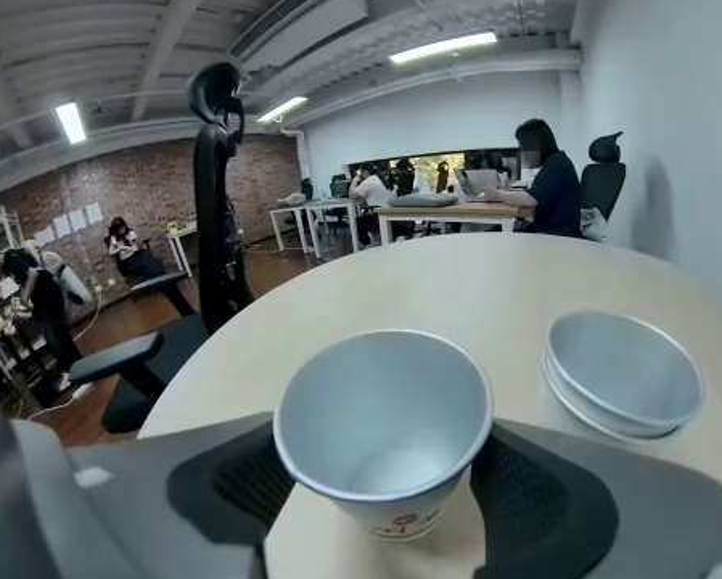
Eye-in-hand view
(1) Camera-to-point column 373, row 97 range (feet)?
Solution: 12.1 ft
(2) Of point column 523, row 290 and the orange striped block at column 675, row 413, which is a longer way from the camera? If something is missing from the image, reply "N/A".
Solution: N/A
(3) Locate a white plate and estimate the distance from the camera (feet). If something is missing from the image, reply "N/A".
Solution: N/A
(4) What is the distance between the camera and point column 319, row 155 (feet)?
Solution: 16.5 ft
